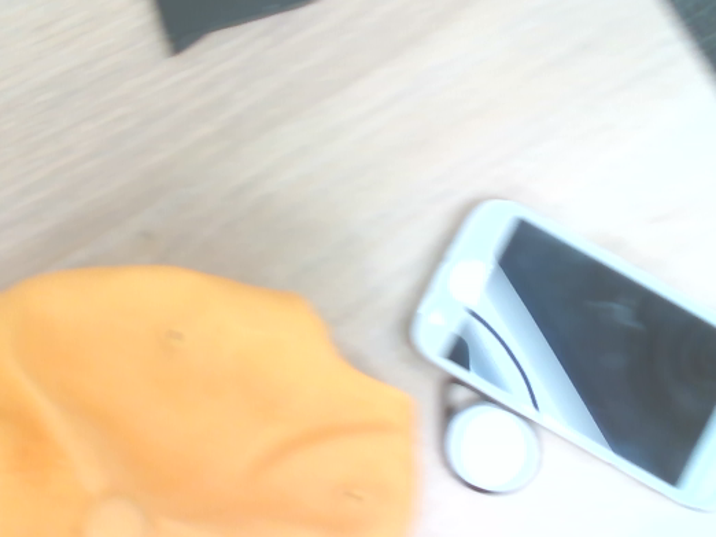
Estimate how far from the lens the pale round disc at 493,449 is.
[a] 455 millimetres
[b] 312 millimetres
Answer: [b] 312 millimetres
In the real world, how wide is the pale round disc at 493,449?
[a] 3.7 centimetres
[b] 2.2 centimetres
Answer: [a] 3.7 centimetres
